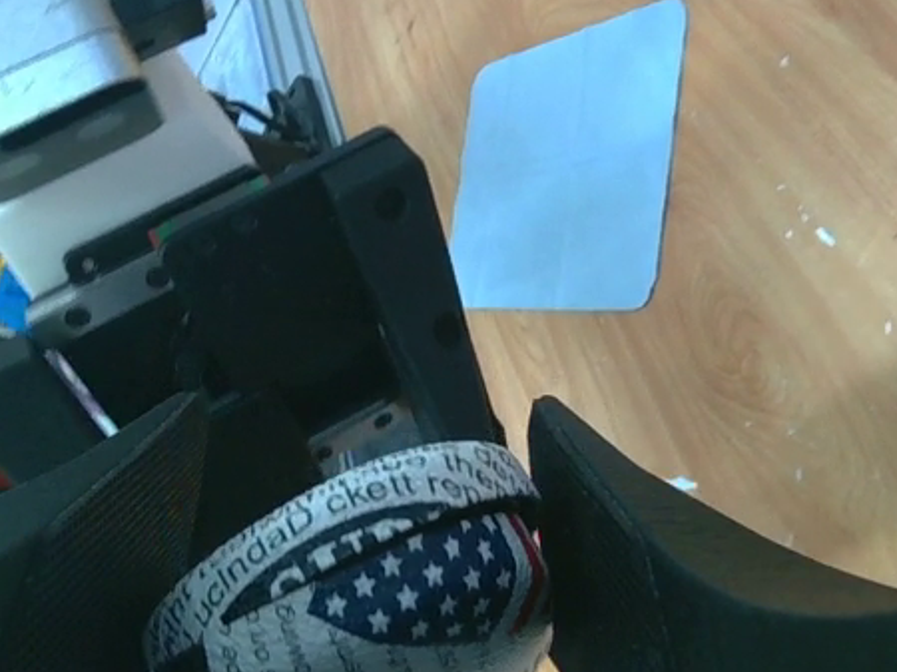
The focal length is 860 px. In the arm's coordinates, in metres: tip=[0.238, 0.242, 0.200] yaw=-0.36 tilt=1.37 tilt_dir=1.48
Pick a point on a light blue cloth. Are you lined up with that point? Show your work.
Light blue cloth: pixel (557, 242)
Going straight down, the gripper lands at: (882, 505)
Error right in the image ≈ -0.122 m
Error up in the image ≈ 0.133 m
Image right, in the arm's axes = (cos(yaw), sin(yaw)) = (cos(-0.36), sin(-0.36)) = (0.936, -0.352)
Image up, in the arm's axes = (-sin(yaw), cos(yaw)) = (0.352, 0.936)
Move = error right * image right + error up * image up = -0.122 * (0.936, -0.352) + 0.133 * (0.352, 0.936) = (-0.067, 0.167) m
New position = tip + move = (0.238, 0.242) + (-0.067, 0.167) = (0.171, 0.409) m
Distance to move = sqrt((-0.067)^2 + 0.167^2) = 0.180 m
Lined up (within 0.02 m)? 0.180 >= 0.02, so no
